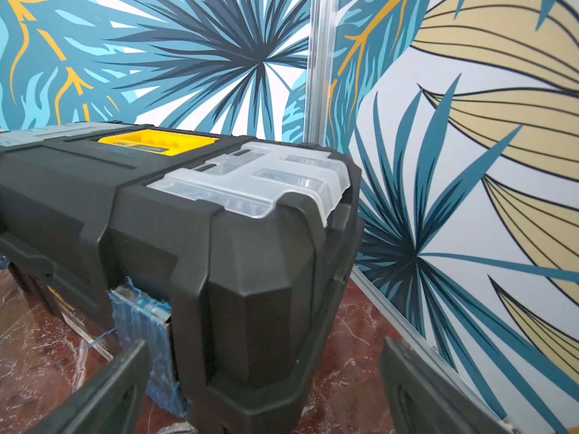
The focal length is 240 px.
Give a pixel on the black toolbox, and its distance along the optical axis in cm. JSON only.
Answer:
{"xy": [148, 225], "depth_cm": 11.5}

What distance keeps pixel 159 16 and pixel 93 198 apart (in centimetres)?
36.7

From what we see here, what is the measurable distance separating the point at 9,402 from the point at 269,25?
553 mm

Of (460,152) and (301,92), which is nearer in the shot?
(460,152)

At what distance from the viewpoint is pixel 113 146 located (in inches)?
8.30

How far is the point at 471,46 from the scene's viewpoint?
23.9cm

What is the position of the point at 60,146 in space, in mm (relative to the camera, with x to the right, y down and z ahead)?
(-211, -61, 202)

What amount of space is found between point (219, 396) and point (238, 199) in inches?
3.40

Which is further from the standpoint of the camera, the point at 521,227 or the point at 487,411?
the point at 487,411

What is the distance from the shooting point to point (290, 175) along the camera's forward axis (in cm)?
15.2

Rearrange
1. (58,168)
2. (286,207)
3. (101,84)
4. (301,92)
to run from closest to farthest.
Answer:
(286,207) < (58,168) < (101,84) < (301,92)

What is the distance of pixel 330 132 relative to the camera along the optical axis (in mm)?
479

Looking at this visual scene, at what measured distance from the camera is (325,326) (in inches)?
5.80

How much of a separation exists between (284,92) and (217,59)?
13.2 centimetres

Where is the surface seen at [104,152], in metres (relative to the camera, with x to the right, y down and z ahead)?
(-0.156, -0.051, 0.188)

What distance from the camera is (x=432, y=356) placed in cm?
32.6

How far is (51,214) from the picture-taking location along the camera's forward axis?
14.2 centimetres

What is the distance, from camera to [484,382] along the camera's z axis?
0.281 metres
